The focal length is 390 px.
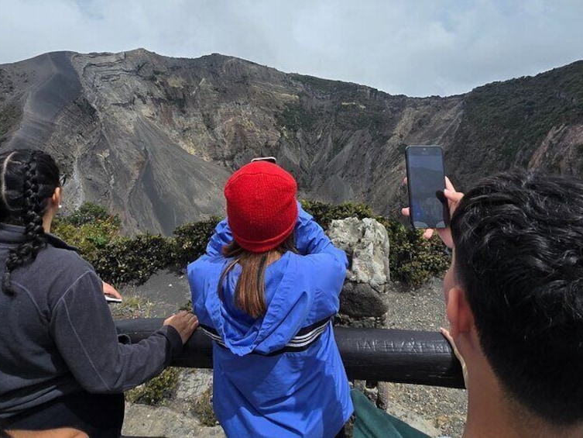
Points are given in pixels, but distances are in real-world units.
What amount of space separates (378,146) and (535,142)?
2541cm

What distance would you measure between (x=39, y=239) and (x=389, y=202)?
4133 cm

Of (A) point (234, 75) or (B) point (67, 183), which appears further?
(A) point (234, 75)

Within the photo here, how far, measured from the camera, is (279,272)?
4.99ft

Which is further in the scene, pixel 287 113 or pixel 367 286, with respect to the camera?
pixel 287 113

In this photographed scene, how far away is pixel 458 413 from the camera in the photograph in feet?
15.4

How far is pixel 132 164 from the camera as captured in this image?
29899mm

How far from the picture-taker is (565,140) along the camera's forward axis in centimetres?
3129

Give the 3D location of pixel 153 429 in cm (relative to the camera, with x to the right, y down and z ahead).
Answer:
(-106, 162, 298)

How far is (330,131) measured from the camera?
225 feet

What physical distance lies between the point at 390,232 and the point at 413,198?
225 inches

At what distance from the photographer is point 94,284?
4.86 ft

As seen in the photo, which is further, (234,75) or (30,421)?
(234,75)

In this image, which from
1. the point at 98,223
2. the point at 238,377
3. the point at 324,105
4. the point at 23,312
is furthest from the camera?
the point at 324,105

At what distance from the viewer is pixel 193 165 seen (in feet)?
110

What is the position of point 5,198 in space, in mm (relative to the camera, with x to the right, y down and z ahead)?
(-1148, -81, 1545)

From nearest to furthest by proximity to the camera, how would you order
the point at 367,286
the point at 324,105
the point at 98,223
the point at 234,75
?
1. the point at 367,286
2. the point at 98,223
3. the point at 234,75
4. the point at 324,105

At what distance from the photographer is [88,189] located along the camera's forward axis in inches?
1018

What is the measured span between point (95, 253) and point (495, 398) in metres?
8.15

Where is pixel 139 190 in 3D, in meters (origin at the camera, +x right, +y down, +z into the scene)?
(-10.61, -2.00, 27.13)

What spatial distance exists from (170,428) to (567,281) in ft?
10.2

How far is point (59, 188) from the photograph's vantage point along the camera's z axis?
1.77m

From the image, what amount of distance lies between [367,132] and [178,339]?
212 feet
